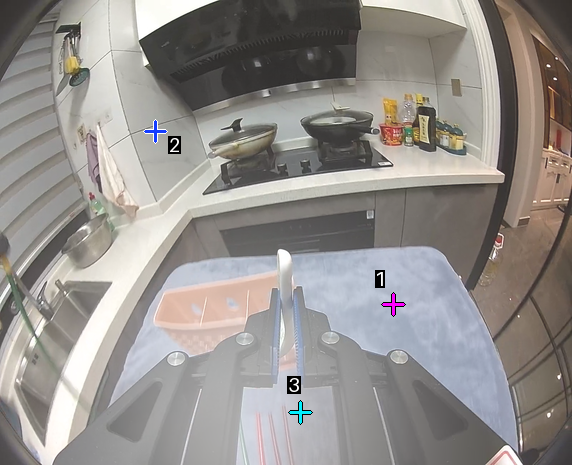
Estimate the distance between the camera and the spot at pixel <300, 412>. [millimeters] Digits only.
231
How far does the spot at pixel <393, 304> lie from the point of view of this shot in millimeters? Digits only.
337
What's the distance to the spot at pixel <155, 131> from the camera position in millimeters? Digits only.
739
